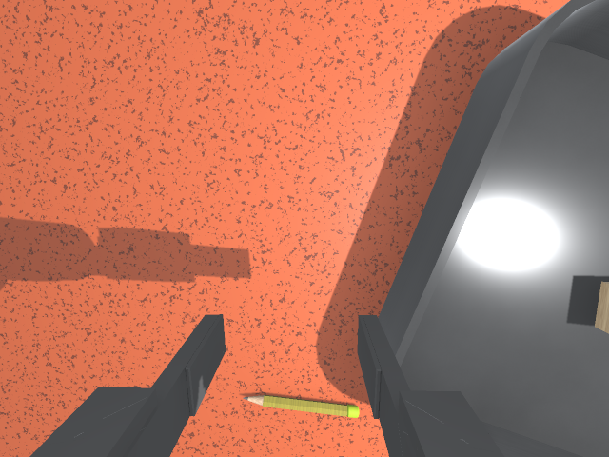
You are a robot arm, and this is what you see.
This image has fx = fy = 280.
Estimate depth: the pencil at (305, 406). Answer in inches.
8.6
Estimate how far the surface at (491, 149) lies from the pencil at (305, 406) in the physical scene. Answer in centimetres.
21.4
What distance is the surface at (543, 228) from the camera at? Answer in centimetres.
19.6
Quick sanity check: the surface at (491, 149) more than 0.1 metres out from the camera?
Yes.
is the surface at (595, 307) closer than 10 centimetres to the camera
No.
